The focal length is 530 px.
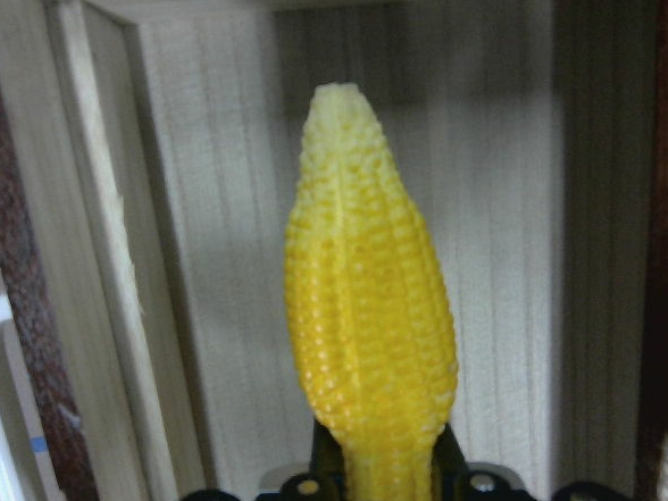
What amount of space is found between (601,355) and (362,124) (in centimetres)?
15.6

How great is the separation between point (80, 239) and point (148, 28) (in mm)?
76

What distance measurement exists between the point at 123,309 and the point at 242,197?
57 mm

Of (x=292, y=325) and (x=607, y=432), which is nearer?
(x=292, y=325)

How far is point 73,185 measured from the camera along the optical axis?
13.2cm

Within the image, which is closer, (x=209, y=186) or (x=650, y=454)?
(x=650, y=454)

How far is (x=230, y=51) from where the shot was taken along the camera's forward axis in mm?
174

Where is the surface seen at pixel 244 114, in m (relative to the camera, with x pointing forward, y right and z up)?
(0.178, -0.030, 0.046)

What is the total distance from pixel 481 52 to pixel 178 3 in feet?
0.33

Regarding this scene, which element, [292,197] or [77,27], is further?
[292,197]

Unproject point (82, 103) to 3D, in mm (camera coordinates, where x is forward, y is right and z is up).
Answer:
(136, -65, 38)

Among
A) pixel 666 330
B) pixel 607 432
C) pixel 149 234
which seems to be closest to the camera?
pixel 666 330

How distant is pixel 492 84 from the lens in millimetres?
187

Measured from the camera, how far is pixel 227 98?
17.7 cm

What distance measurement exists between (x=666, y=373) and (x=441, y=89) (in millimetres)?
113

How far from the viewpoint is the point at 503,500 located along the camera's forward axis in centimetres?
10.6

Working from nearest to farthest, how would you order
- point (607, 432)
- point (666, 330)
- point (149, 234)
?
point (666, 330), point (149, 234), point (607, 432)

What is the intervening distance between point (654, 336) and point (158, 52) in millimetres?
166

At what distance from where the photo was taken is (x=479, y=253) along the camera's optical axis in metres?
0.20

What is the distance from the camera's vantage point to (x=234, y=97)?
177 millimetres

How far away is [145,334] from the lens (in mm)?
155

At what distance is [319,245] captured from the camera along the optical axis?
0.417 feet

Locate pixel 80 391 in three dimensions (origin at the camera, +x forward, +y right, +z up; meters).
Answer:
(0.126, -0.060, -0.034)
